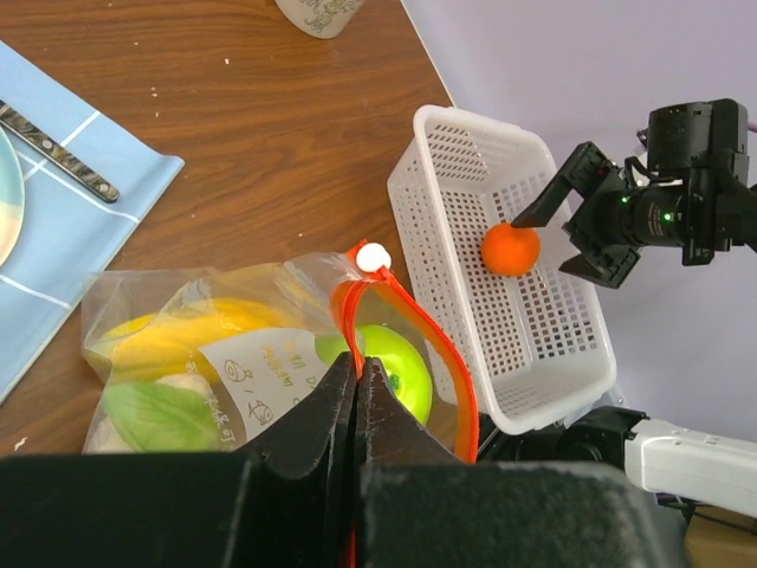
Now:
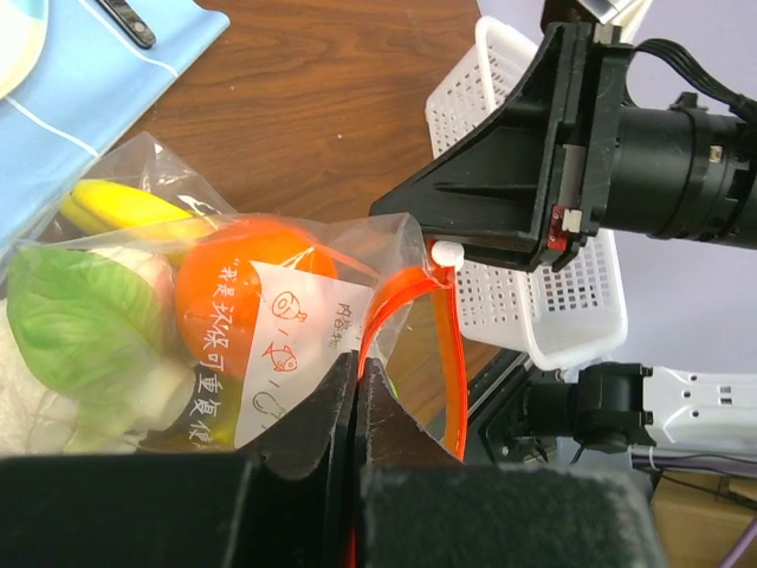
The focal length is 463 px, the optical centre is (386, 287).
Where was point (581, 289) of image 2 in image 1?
[567, 335]
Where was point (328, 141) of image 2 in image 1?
[289, 242]
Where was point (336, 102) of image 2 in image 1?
[295, 204]
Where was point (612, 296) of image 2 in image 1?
[596, 338]
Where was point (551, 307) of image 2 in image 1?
[541, 354]
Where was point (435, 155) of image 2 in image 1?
[400, 230]
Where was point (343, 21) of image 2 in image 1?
[297, 128]
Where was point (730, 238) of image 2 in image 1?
moved
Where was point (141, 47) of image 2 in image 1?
[107, 202]
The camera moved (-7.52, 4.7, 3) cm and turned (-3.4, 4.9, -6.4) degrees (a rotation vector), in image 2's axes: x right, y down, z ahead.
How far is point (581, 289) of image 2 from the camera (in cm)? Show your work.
Same point in image 1: (567, 335)
Lens distortion: small
Without the rotation = (567, 335) rotated by (3.4, -4.9, 6.4) degrees = (517, 323)
Disparity in x = 517 - 581 = -64 px
Pixels from centre = 517 - 386 = 131 px
Depth = (focal length * move right - pixels from centre * move ahead) / disparity = (463 * (-7.52) - 131 * 3) / (-64) = (-3481.76 - 393) / (-64) = -3874.76 / (-64) = 60.5 cm
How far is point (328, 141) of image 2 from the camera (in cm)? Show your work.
Same point in image 1: (289, 242)
Lens distortion: small
Without the rotation = (289, 242) rotated by (3.4, -4.9, 6.4) degrees = (253, 200)
Disparity in x = 253 - 328 = -75 px
Pixels from centre = 253 - 386 = -133 px
Depth = (focal length * move right - pixels from centre * move ahead) / disparity = (463 * (-7.52) - (-133) * 3) / (-75) = (-3481.76 - (-399)) / (-75) = -3082.76 / (-75) = 41.1 cm
